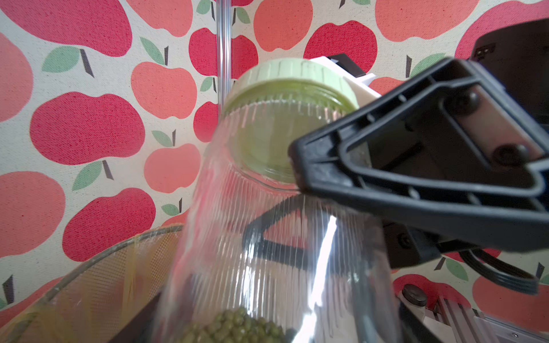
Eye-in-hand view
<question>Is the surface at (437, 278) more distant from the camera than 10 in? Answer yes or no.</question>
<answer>Yes</answer>
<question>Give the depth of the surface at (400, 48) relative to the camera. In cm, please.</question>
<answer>Approx. 45.1 cm</answer>
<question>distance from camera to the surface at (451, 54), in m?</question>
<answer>Approx. 0.415 m</answer>
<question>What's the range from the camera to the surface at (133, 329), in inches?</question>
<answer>Approx. 2.4 in</answer>
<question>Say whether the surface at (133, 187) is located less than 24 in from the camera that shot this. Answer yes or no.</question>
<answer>Yes</answer>
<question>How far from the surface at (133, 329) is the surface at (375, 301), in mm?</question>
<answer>Approx. 76 mm</answer>
